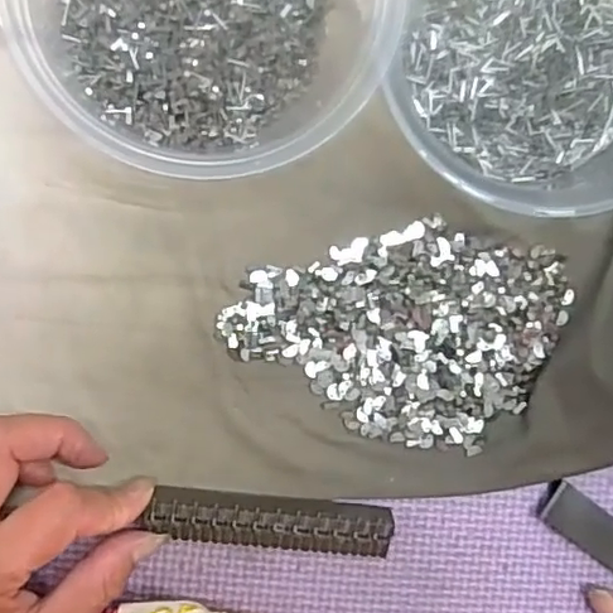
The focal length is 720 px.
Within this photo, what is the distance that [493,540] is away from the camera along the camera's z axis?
31.6cm

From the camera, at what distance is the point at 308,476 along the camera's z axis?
296 mm

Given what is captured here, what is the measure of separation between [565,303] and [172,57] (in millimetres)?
185

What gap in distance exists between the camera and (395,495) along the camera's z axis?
30.6 cm

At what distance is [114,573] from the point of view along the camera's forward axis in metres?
0.267

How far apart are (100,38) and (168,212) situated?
2.73 inches

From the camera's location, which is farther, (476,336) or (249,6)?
(476,336)

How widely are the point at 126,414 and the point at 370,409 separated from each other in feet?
0.319

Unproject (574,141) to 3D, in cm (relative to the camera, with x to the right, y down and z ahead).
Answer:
(10.4, -6.5, 29.4)

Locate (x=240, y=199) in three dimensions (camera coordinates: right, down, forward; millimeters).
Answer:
(-27, -43, 286)

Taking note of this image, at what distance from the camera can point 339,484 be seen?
30.1 cm

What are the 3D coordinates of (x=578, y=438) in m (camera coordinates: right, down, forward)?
(0.108, 0.052, 0.304)

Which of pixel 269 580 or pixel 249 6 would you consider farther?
pixel 269 580

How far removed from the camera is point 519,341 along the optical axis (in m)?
0.304

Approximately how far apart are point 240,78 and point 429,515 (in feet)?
0.633

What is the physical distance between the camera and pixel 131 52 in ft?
0.842

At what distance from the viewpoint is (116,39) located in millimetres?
255

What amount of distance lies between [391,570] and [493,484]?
55mm

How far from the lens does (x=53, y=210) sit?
0.897 ft

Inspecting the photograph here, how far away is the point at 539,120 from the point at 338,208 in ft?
0.281
